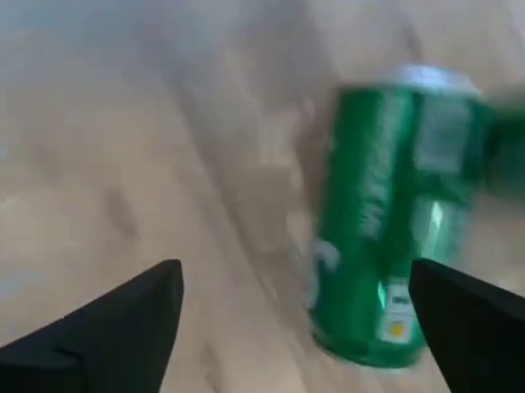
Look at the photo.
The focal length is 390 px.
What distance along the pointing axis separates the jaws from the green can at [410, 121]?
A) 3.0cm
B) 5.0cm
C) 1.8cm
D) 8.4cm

B) 5.0cm

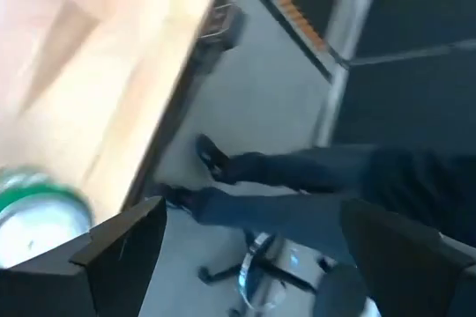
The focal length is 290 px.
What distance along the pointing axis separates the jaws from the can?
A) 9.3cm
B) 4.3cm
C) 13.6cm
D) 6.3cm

B) 4.3cm

